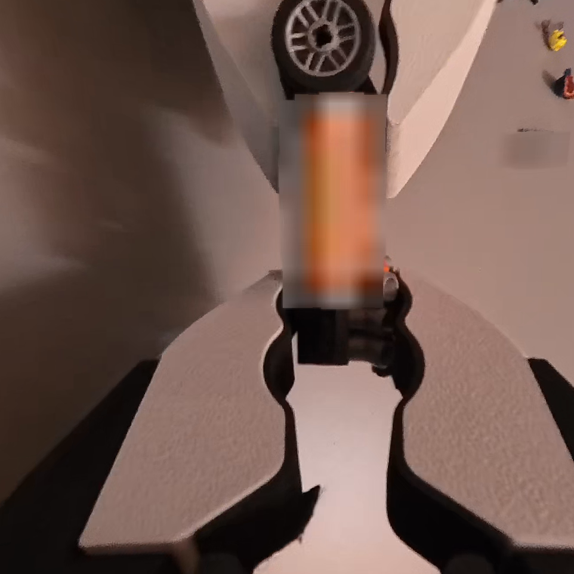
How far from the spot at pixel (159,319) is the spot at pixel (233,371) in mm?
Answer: My estimate is 103 mm.
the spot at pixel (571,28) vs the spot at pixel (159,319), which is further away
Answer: The spot at pixel (571,28), it's more distant.
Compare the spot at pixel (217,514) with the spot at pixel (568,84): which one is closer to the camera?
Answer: The spot at pixel (217,514) sits closer.
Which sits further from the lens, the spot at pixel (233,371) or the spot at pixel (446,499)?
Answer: The spot at pixel (233,371) is further.
